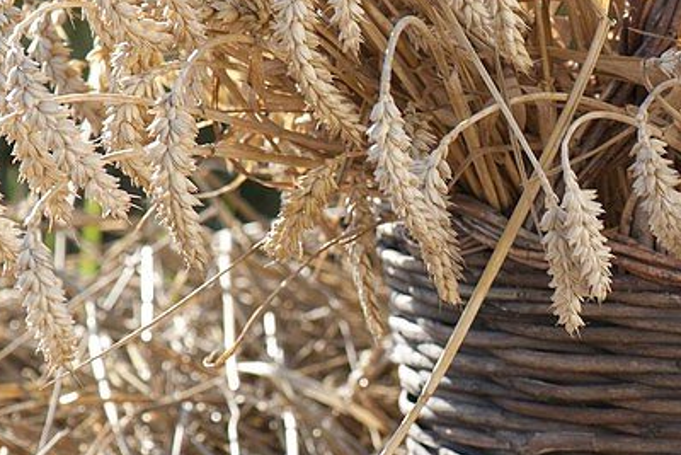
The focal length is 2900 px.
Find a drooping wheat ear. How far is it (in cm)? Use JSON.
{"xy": [412, 184], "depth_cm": 117.9}
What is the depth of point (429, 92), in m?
1.300
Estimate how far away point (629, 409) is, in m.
1.301
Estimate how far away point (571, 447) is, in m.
1.313
